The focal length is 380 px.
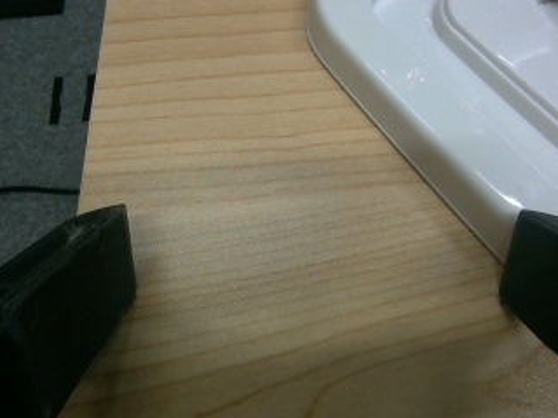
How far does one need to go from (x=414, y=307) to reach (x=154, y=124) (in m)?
0.094

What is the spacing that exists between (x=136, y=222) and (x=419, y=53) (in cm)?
10.4

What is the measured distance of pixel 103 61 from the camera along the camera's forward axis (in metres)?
0.132

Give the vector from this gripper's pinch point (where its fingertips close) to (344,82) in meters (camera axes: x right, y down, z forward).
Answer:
(0.011, -0.049, 0.011)

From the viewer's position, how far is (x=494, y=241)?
10.0 cm

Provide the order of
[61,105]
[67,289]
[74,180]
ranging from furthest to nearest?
[61,105], [74,180], [67,289]

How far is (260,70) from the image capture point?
130mm

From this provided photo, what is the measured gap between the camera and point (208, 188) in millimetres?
111

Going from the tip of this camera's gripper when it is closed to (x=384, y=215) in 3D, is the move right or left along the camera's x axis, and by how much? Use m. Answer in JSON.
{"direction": "right", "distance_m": 0.019}

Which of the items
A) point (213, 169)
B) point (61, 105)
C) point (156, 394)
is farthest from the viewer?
point (61, 105)

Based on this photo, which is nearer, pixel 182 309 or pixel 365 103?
pixel 182 309

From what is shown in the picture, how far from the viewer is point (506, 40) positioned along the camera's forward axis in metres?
0.125

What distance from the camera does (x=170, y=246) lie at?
0.342 feet

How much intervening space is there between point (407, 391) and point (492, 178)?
0.190ft

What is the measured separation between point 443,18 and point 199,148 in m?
0.093

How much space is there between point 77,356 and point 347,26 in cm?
11.5

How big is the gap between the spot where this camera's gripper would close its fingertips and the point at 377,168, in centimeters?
2.8

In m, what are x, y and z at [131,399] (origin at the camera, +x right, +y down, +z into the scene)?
(-0.035, 0.045, 0.089)

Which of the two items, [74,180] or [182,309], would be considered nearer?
[182,309]

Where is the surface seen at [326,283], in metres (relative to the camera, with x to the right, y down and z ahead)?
(0.013, 0.020, 0.100)

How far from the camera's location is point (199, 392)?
0.292 feet

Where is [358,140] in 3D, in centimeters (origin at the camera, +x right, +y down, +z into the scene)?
(2.5, -2.2, 11.8)

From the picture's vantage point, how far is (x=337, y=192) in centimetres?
11.1

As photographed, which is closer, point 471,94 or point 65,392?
point 65,392

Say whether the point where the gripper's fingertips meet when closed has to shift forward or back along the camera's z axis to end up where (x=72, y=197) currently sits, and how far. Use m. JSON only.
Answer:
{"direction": "forward", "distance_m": 0.629}

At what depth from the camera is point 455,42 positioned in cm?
12.5

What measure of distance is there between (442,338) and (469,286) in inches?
0.64
